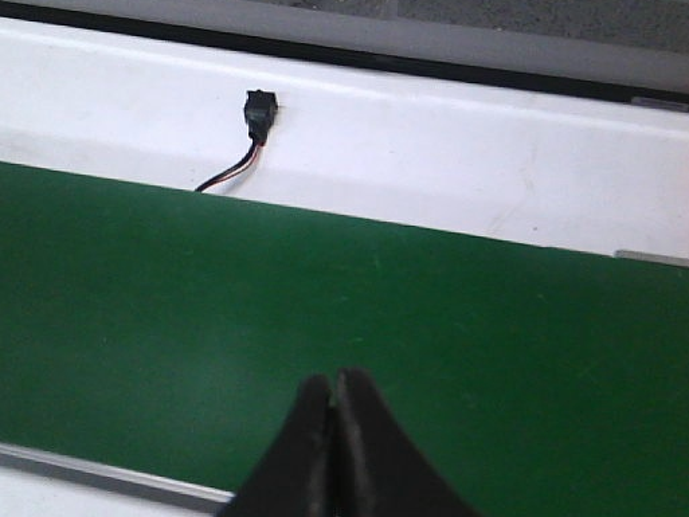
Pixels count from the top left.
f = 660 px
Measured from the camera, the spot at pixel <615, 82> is 463 mm away.
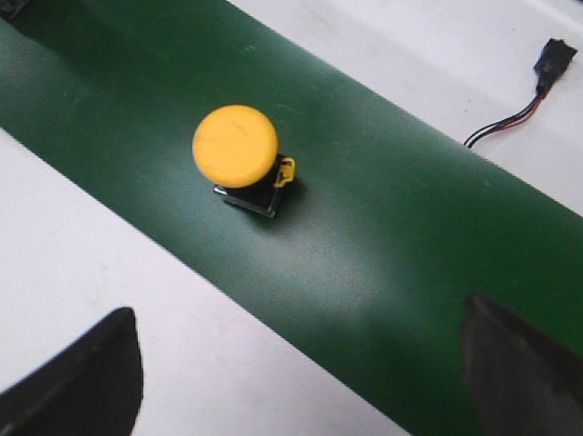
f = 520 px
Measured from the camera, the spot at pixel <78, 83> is 316 mm away.
